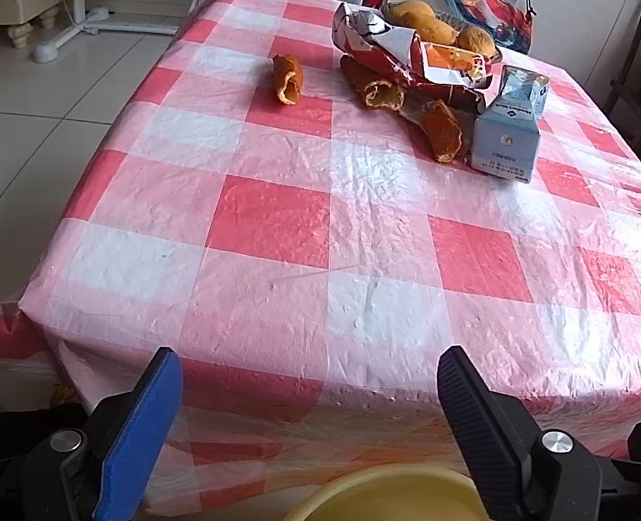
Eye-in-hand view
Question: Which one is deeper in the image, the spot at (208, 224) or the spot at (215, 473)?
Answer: The spot at (215, 473).

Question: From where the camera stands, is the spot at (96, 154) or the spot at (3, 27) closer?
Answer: The spot at (96, 154).

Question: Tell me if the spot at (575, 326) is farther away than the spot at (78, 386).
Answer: Yep.

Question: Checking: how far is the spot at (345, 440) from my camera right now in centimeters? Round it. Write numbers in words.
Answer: Twenty-three centimetres.

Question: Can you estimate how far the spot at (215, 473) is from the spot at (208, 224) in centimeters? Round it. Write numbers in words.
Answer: Twenty centimetres.

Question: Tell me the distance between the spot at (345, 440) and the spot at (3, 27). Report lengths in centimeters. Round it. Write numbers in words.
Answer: One hundred eighty centimetres.

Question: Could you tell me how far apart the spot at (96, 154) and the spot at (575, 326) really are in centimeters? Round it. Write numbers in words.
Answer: Twenty-eight centimetres.

